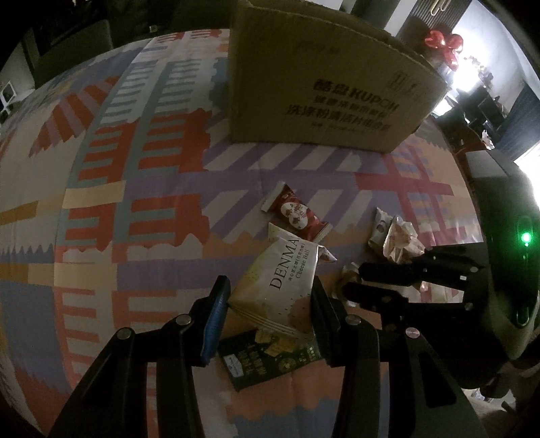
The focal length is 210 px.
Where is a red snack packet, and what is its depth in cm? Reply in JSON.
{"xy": [282, 201], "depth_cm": 18.2}
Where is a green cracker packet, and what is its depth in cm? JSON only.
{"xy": [255, 356], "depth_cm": 13.7}
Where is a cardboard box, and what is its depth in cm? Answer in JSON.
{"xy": [314, 73], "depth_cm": 13.0}
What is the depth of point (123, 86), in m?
0.225
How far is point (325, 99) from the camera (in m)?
0.160
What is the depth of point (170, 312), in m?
0.150
